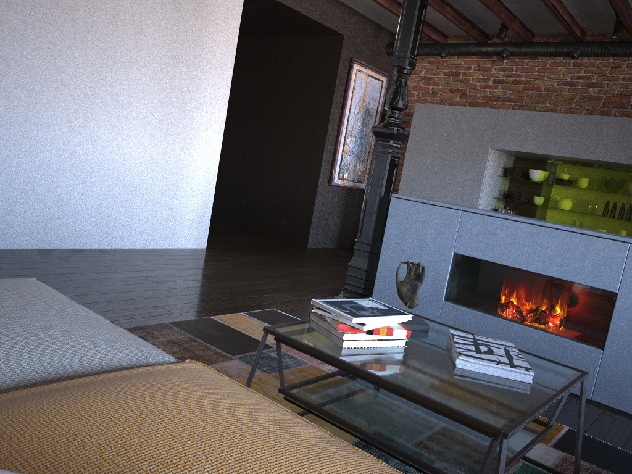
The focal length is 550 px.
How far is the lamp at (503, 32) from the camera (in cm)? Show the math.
Opposite edges: (505, 24), (498, 40)
Real size ≈ 16.9 cm
Size in the image = sqrt((505 - 498)^2 + (40 - 24)^2) = 17 px
Depth = focal length * real size / size in the image = 550 * 16.9 / 17 = 546.8 cm
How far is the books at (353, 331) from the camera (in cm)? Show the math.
Opposite edges: (311, 320), (410, 335)
Real size ≈ 32.2 cm
Size in the image = sqrt((410 - 311)^2 + (335 - 320)^2) = 100 px
Depth = focal length * real size / size in the image = 550 * 32.2 / 100 = 177.1 cm
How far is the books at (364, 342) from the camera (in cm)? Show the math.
Opposite edges: (309, 325), (405, 344)
Real size ≈ 31.2 cm
Size in the image = sqrt((405 - 309)^2 + (344 - 325)^2) = 98 px
Depth = focal length * real size / size in the image = 550 * 31.2 / 98 = 175.1 cm
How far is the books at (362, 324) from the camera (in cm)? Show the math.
Opposite edges: (318, 313), (411, 315)
Real size ≈ 29.4 cm
Size in the image = sqrt((411 - 318)^2 + (315 - 313)^2) = 93 px
Depth = focal length * real size / size in the image = 550 * 29.4 / 93 = 173.9 cm
